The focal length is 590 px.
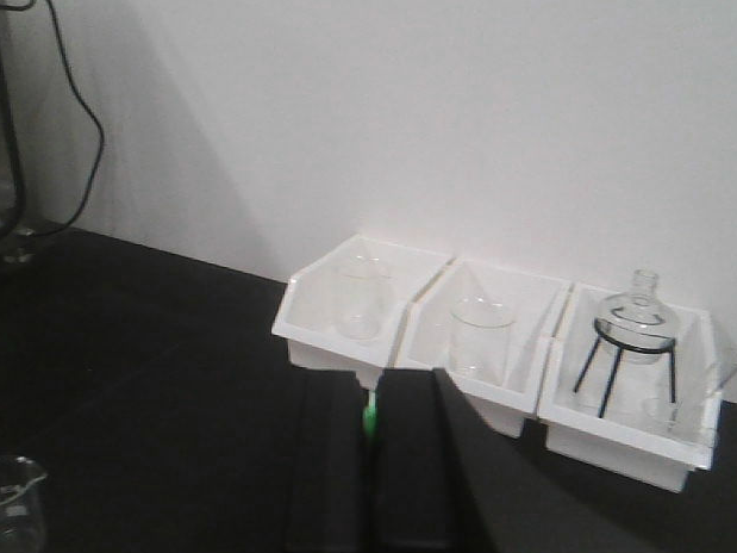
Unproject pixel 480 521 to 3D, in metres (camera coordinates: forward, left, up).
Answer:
(0.072, -0.013, -0.029)

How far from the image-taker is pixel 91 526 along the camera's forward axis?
507 millimetres

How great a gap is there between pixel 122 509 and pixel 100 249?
2.112 feet

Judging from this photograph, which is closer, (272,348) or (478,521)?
(478,521)

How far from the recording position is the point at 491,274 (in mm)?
802

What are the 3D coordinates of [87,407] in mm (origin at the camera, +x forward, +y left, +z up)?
(652, 306, -142)

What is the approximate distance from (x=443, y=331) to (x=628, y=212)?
26.5 cm

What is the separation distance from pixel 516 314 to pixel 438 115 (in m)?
0.286

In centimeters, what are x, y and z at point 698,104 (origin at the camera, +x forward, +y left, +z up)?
(64.1, -35.9, 18.8)

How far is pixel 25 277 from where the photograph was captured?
0.933 metres

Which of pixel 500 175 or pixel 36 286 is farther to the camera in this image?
pixel 36 286

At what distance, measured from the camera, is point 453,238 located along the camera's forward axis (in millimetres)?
818

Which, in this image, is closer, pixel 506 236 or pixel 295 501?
pixel 295 501

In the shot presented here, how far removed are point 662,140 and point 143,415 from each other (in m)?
0.651

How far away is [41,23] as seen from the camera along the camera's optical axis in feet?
3.274

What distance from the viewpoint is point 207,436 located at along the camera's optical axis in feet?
2.022

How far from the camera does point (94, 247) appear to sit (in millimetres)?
1060

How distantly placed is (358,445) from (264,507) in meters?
0.021

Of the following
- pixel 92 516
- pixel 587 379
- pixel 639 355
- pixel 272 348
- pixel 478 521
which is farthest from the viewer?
pixel 272 348

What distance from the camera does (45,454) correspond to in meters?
0.582

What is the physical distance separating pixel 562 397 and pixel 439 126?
37.3 cm

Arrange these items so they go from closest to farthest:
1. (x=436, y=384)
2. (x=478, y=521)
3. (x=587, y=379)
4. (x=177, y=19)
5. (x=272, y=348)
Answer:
(x=478, y=521) < (x=436, y=384) < (x=587, y=379) < (x=272, y=348) < (x=177, y=19)

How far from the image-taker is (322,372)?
0.381 ft
